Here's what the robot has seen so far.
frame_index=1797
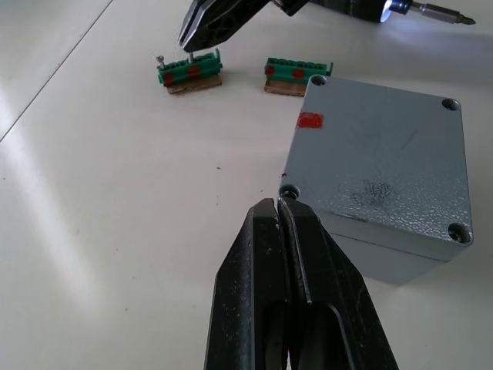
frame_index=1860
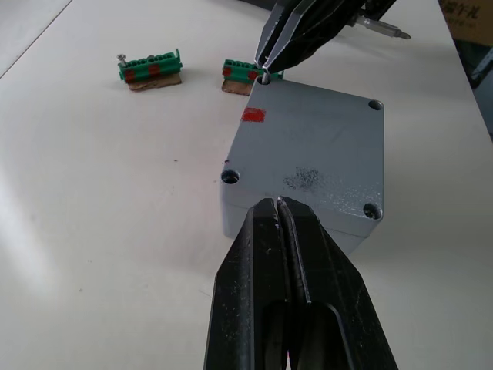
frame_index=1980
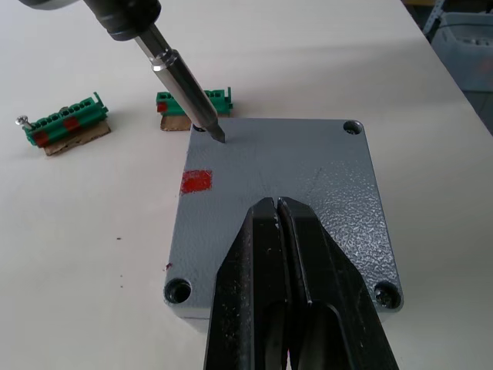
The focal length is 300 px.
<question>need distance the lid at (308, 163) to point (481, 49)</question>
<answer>1292 millimeters</answer>
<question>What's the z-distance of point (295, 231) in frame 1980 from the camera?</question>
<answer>83 millimeters</answer>
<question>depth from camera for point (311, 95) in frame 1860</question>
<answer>163 millimeters</answer>
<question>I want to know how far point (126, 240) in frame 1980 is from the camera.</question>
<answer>160 millimeters</answer>
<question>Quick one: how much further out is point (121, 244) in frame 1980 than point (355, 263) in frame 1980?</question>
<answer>67 millimeters</answer>
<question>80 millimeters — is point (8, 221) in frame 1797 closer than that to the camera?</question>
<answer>no</answer>
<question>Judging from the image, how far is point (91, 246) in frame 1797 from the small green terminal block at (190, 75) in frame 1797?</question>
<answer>137 millimeters</answer>
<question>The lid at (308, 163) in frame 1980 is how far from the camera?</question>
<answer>115 millimeters</answer>
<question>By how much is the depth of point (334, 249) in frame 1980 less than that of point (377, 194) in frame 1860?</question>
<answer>56 millimeters</answer>
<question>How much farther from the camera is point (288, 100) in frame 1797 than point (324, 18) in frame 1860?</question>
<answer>76 millimeters</answer>
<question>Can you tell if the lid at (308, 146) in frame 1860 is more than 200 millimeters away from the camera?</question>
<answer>no</answer>
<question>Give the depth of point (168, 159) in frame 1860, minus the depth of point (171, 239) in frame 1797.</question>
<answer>37 millimeters</answer>
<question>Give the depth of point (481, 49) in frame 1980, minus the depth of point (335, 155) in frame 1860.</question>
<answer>890 millimeters</answer>
